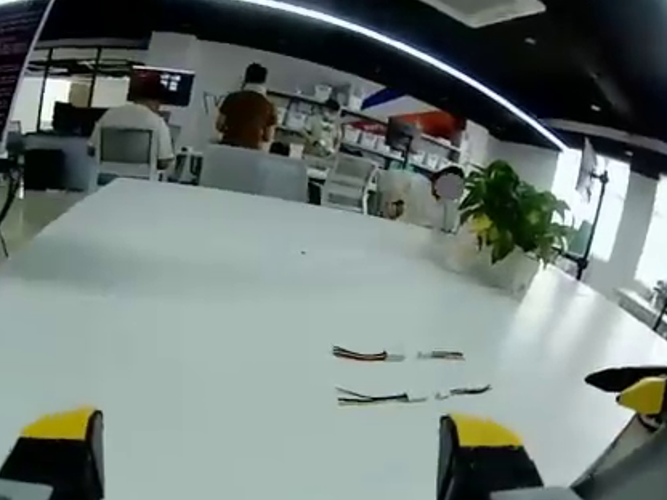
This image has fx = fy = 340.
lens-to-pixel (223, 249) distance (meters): 0.580
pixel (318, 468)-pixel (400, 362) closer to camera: pixel (318, 468)
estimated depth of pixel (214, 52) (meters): 4.799
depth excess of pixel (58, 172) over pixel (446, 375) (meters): 2.869
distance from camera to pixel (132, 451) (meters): 0.166
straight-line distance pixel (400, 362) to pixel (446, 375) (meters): 0.063
